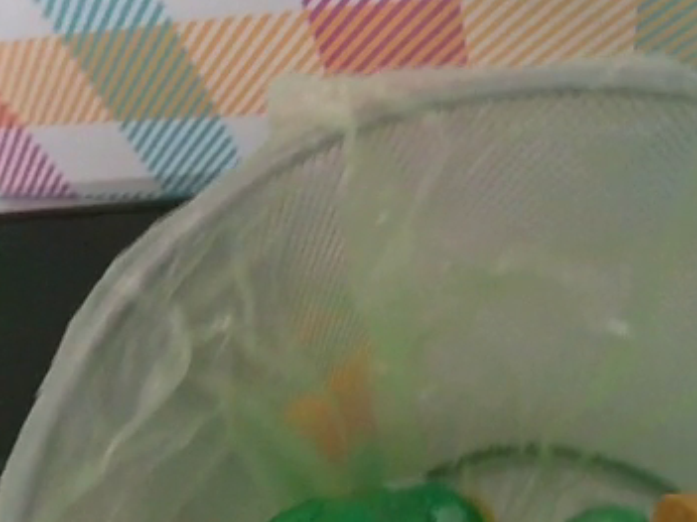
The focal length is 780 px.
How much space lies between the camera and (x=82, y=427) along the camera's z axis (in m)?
0.212

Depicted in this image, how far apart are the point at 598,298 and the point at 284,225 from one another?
0.123 m

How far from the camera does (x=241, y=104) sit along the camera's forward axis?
52.9 centimetres

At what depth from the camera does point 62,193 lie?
672 millimetres

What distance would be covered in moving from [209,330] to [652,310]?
15.8cm

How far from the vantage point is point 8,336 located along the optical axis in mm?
502

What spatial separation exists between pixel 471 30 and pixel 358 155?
0.238m

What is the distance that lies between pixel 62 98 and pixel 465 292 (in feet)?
1.262

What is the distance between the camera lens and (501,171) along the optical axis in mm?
250

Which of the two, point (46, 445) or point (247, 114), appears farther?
point (247, 114)

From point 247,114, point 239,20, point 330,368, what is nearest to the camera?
point 330,368

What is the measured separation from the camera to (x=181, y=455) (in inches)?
10.15

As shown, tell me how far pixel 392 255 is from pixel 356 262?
0.012 metres

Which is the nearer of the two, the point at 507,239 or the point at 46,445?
the point at 46,445

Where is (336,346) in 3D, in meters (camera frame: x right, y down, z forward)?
(-0.005, 0.033, 0.303)

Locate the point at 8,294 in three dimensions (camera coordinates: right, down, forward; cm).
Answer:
(-23.8, 2.4, 52.1)

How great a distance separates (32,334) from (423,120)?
1.184 ft

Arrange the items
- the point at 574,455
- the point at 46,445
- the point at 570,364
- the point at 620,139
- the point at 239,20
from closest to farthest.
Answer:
1. the point at 46,445
2. the point at 620,139
3. the point at 570,364
4. the point at 574,455
5. the point at 239,20

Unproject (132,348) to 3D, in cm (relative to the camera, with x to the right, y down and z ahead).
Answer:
(-6.4, 2.6, 22.5)

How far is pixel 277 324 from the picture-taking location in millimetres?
272

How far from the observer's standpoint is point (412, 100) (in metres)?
0.235

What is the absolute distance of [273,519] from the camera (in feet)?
1.105

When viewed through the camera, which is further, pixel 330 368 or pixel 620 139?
pixel 330 368
